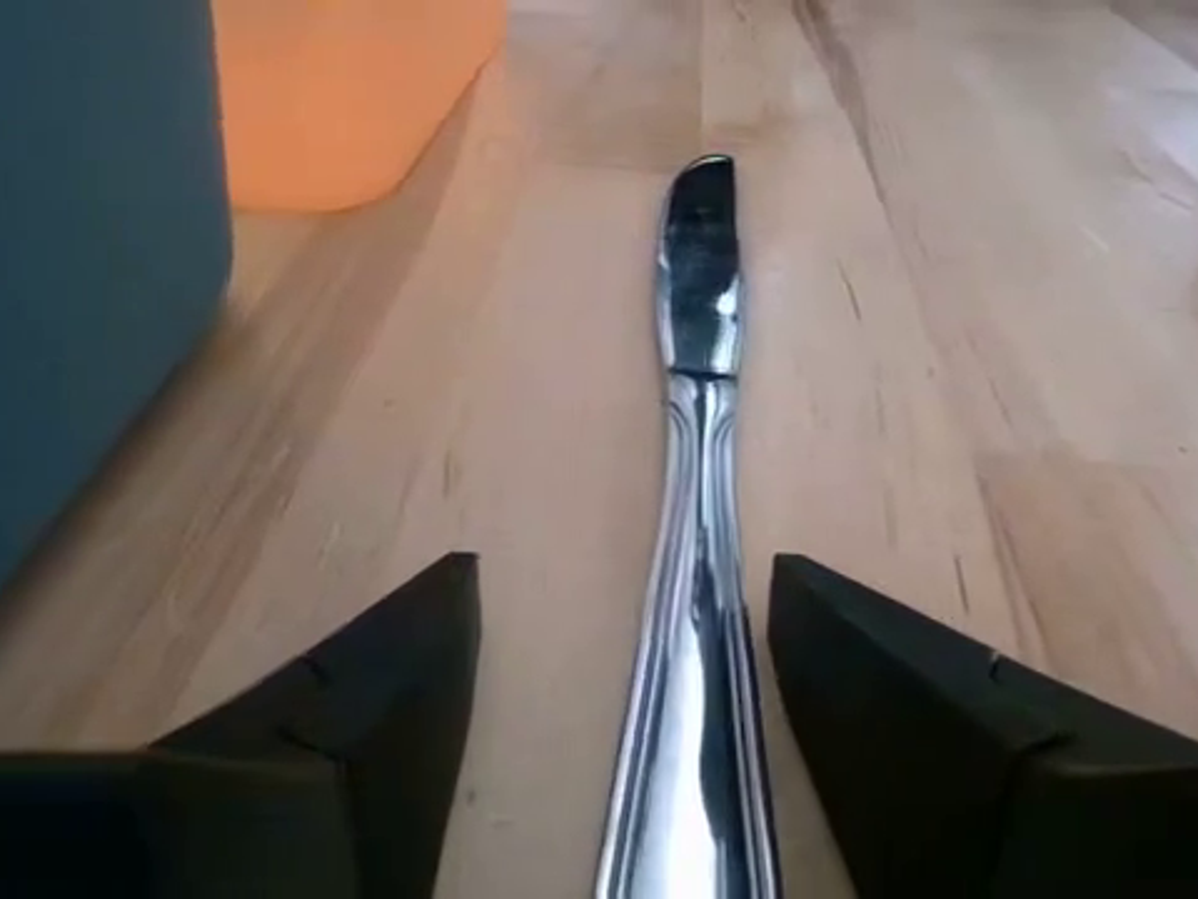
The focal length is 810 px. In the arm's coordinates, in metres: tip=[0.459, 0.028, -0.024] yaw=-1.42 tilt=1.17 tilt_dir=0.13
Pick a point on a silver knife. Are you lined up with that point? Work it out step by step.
Silver knife: at (697, 535)
Spot straight below the gripper: (628, 597)
Gap right in the image ≈ 0.010 m
Gap up in the image ≈ 0.009 m
Image right, in the arm's axes = (cos(yaw), sin(yaw)) = (cos(-1.42), sin(-1.42)) = (0.150, -0.989)
Image up, in the arm's axes = (-sin(yaw), cos(yaw)) = (0.989, 0.150)
Move = gap right · image right + gap up · image up = 0.010 · (0.150, -0.989) + 0.009 · (0.989, 0.150) = (0.010, -0.009) m
New position = tip + move = (0.459, 0.028) + (0.010, -0.009) = (0.469, 0.019) m
Distance to move = √(0.010² + (-0.009)²) = 0.013 m
Lined up (within 0.02 m)? 0.013 < 0.02, so yes
